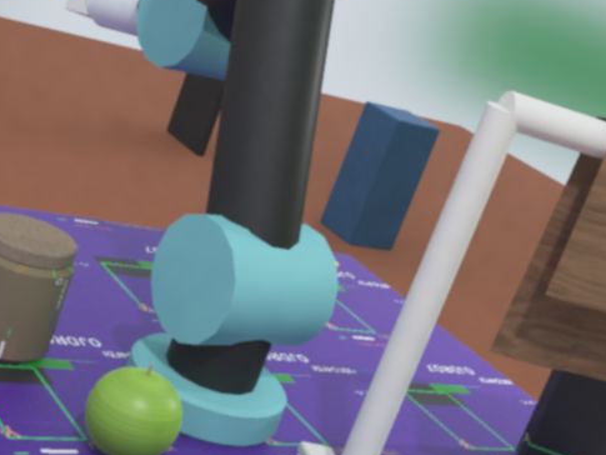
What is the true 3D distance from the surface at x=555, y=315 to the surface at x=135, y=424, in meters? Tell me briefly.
I'd say 0.355 m.

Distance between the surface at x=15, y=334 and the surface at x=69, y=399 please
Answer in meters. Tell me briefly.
Just about 0.070 m.

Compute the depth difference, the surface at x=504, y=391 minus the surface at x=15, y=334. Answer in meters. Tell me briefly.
Close to 0.400 m.

